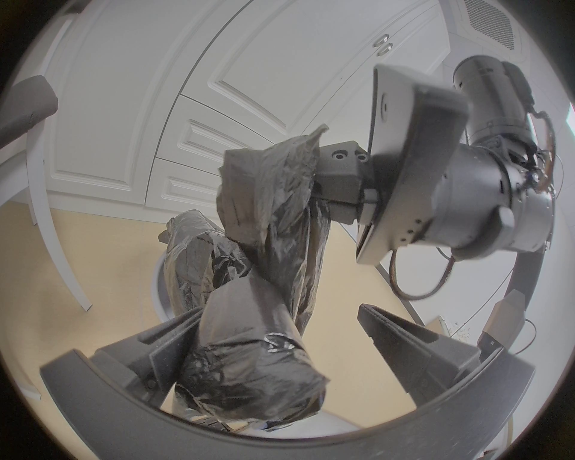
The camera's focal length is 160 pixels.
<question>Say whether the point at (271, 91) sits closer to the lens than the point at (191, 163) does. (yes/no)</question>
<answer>yes</answer>
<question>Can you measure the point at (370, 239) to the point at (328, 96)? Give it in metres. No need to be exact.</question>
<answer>0.60 meters</answer>
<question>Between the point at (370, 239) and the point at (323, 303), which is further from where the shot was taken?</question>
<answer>the point at (323, 303)</answer>
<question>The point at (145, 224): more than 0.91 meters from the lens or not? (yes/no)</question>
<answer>no</answer>
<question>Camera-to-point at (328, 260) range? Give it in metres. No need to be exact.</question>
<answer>1.19 meters</answer>
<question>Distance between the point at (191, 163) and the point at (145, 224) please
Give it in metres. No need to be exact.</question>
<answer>0.29 meters</answer>
